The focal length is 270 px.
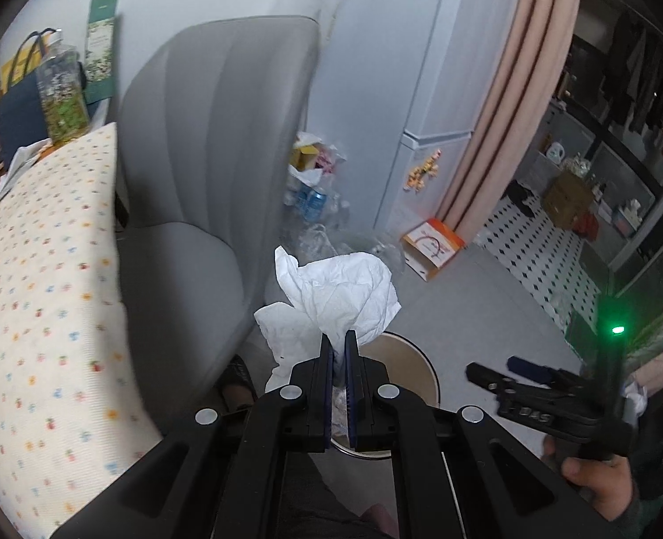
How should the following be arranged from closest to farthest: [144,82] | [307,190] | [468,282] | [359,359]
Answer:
[359,359]
[144,82]
[307,190]
[468,282]

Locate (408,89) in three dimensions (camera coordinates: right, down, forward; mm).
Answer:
(215, -511, 625)

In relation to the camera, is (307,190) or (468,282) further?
(468,282)

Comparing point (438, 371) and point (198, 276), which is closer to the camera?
point (198, 276)

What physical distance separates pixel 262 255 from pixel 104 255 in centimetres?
25.7

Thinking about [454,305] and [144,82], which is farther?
[454,305]

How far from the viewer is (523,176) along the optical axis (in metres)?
2.05

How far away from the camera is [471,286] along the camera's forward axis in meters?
1.16

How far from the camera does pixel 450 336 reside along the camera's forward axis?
99.1 cm

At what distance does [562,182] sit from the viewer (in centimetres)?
161.0

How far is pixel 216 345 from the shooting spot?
42.0 centimetres

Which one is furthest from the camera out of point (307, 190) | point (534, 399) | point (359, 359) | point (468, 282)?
point (468, 282)

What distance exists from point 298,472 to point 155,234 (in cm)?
57.5

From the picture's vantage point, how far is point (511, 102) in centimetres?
70.9

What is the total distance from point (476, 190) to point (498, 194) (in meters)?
0.11

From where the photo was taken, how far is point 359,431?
0.07 metres

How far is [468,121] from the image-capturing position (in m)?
0.82

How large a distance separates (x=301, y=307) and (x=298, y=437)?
0.259 feet

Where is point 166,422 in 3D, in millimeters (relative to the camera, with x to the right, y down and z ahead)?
(-268, 246, 327)

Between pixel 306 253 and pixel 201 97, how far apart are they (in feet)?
1.96

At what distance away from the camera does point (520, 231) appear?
1.54m

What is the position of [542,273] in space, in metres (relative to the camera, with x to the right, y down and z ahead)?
(1.311, 0.021, 1.316)

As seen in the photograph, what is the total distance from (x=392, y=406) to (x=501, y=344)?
121.1 centimetres
